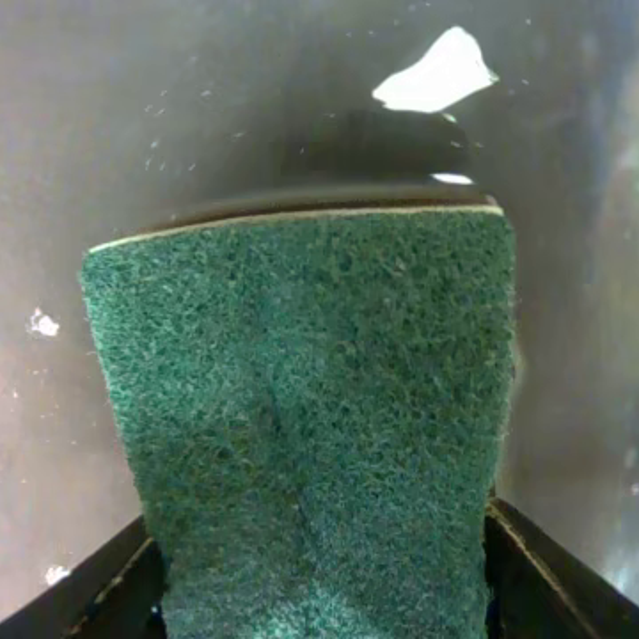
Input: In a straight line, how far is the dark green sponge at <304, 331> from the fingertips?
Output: Around 39 millimeters
